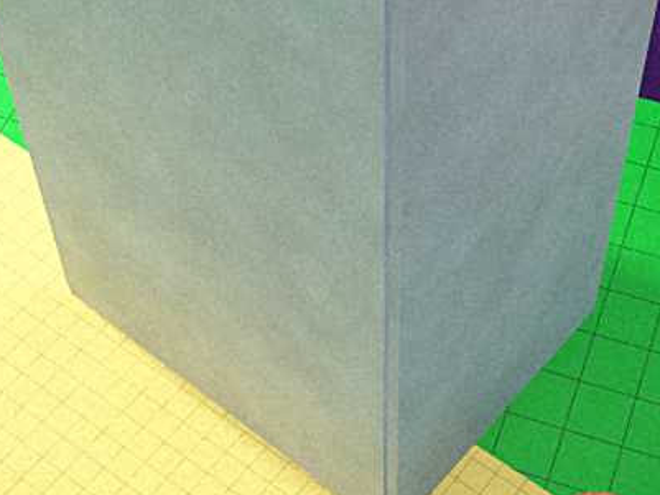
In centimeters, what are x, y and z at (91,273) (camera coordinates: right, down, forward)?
(-16.0, 1.8, 102.1)

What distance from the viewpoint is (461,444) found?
3.194ft

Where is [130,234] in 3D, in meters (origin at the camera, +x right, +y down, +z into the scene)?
(-0.121, -0.008, 0.925)

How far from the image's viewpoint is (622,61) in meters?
0.820

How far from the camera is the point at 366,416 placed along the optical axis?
2.828 ft

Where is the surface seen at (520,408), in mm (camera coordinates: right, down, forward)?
(129, 109, 1015)

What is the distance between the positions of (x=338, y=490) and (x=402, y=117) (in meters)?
0.400

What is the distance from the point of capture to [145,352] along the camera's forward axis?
3.435 ft

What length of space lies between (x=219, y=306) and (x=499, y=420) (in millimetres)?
224

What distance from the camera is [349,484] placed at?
0.951 meters

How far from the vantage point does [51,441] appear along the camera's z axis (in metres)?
1.009

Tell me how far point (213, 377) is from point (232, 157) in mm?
268

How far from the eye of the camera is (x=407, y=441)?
878mm

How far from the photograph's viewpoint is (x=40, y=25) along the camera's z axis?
32.04 inches

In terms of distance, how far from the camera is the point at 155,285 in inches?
37.53
